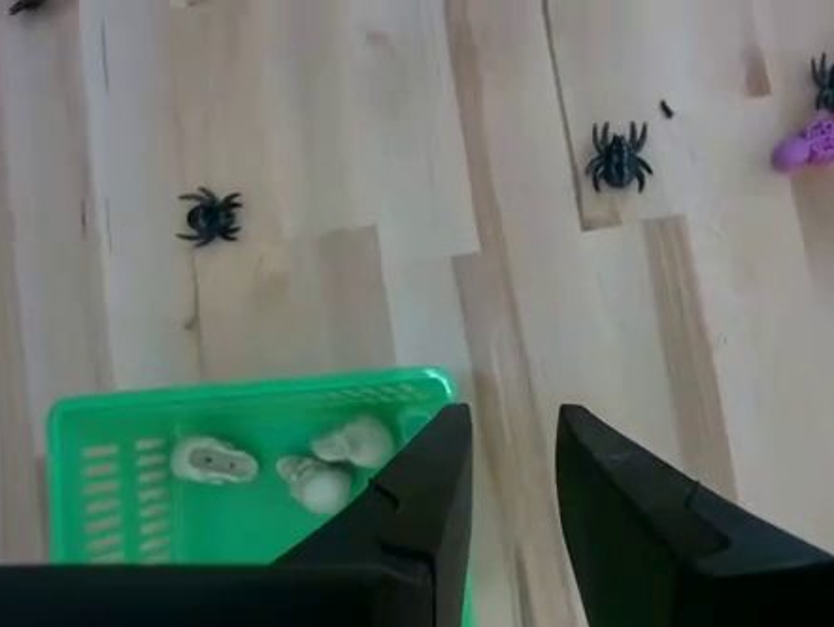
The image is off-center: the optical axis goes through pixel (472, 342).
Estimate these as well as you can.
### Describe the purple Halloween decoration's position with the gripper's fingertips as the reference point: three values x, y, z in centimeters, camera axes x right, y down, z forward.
(13.2, -9.5, 13.0)

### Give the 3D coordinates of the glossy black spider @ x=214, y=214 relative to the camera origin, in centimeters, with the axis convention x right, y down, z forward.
(-11.4, -5.5, 27.8)

